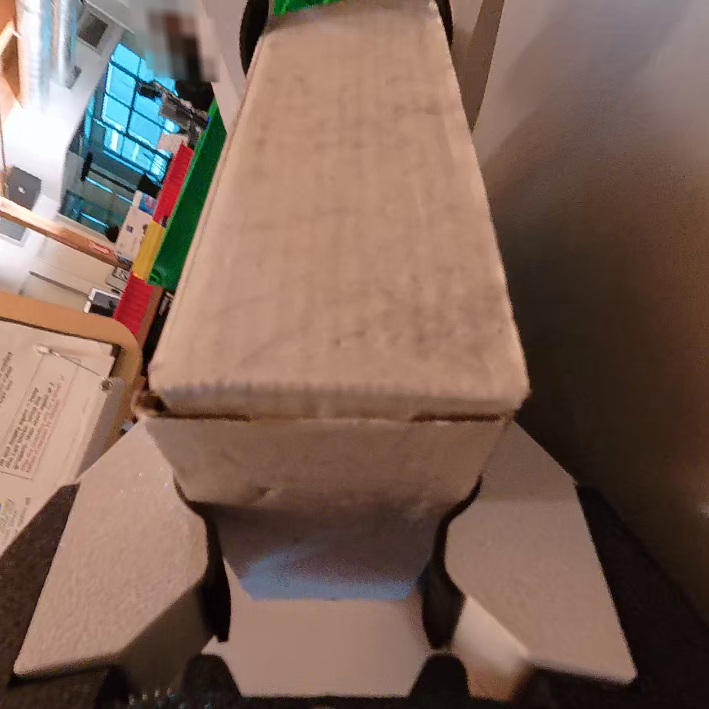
Please tell me whether point 407,32 or point 347,192 is farther from the camera.
That's point 407,32.

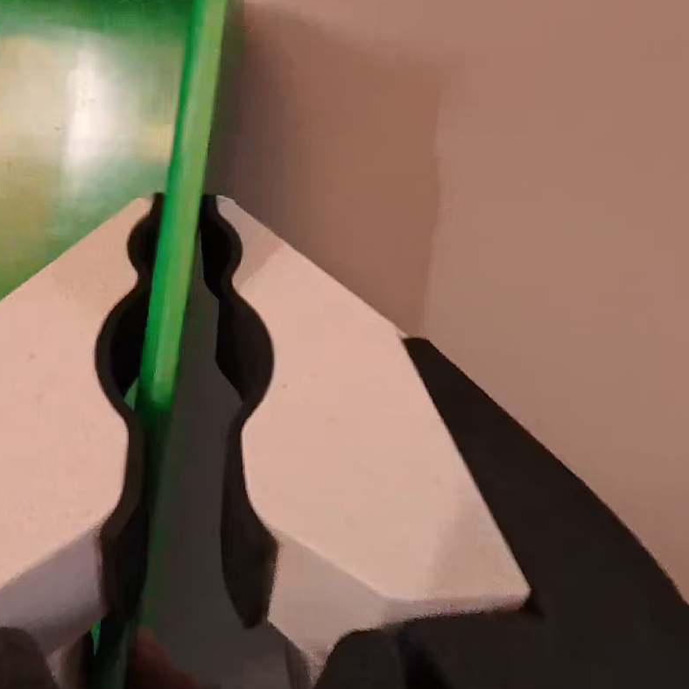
Please tell me whether point 405,223 or point 552,530 is farther from the camera.
That's point 405,223.

